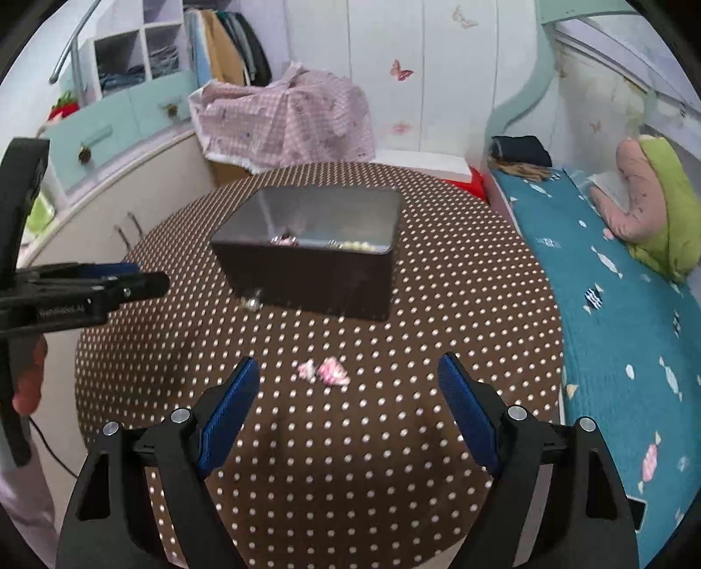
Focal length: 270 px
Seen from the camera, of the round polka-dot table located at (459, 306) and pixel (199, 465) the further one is the round polka-dot table located at (459, 306).
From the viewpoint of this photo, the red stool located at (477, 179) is 125.3 centimetres away.
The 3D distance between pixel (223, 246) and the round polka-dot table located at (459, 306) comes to 20.0 centimetres.
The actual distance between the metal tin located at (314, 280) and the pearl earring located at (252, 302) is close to 7.0 centimetres.
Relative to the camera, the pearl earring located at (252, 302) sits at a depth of 23.1 centimetres.
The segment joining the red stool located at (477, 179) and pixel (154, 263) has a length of 147.1 centimetres.
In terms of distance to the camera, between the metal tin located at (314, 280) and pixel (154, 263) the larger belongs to pixel (154, 263).
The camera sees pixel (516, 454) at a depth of 5.1 centimetres.
